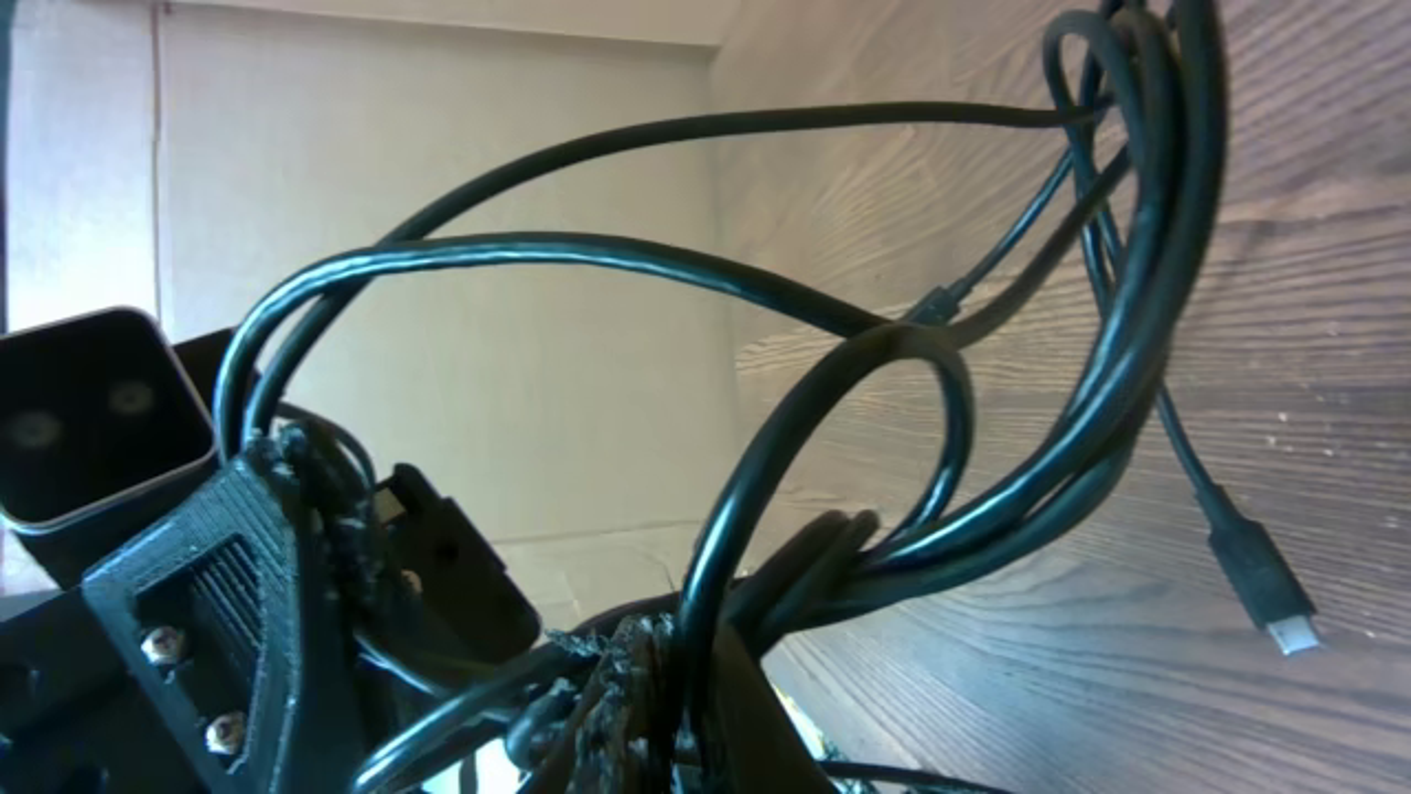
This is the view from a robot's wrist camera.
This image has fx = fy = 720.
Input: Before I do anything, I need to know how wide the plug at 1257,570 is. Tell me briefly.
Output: Around 23 millimeters across.
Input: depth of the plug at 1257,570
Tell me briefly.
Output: Maybe 287 millimeters.
